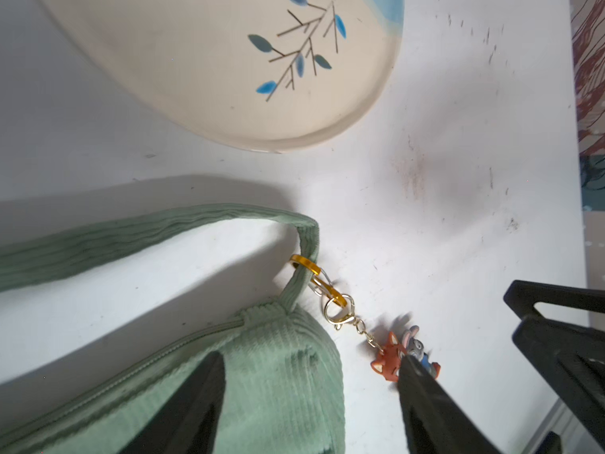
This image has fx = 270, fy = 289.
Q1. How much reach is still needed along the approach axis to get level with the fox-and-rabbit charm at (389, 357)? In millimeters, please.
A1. 69

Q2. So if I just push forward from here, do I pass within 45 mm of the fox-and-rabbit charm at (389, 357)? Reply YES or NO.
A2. NO

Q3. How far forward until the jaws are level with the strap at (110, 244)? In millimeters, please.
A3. 44

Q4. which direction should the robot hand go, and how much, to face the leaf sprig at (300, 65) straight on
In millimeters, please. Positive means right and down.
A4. [-8, -89]

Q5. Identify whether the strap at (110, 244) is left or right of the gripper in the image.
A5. left

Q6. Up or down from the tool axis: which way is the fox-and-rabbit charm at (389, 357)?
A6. down

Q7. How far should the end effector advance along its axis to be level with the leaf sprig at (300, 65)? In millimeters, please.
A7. 118

